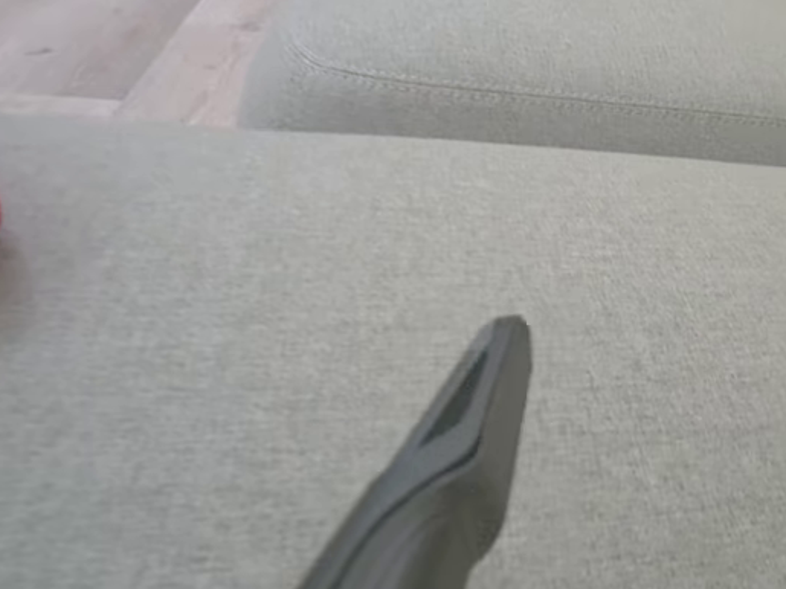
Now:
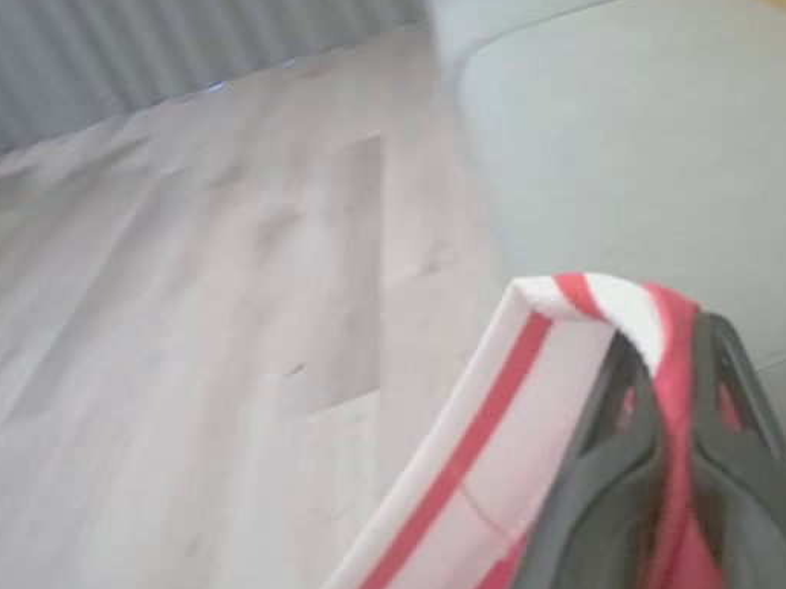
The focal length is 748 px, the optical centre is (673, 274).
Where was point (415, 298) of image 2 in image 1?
[216, 44]
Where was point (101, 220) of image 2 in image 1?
out of view
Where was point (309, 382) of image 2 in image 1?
[47, 66]
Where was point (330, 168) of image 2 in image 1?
out of view
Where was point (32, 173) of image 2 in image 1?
out of view
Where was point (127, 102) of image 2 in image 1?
out of view
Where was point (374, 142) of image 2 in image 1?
out of view
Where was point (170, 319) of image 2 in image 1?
out of view
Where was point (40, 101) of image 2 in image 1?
out of view
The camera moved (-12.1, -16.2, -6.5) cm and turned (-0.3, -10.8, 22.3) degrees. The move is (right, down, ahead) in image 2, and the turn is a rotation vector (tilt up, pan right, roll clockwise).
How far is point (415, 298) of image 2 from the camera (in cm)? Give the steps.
In image 1: (216, 44)
Lens distortion: small
With the camera's turn undone = (216, 44) rotated by (0.3, 10.8, -22.3) degrees = (342, 209)
Parallax in y = 209 - 298 = -89 px
Pixels from centre = 209 - 274 = -65 px
Depth = (focal length × move down - pixels from centre × move ahead) / parallax = (748 × (-16.2) - (-65) × (-6.5)) / (-89) = (-12117.6 - 422.5) / (-89) = -12540.1 / (-89) = 140.9 cm
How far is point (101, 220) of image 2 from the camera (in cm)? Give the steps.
In image 1: out of view, so can't triangulate
Depth by eye ≈ 210.4 cm
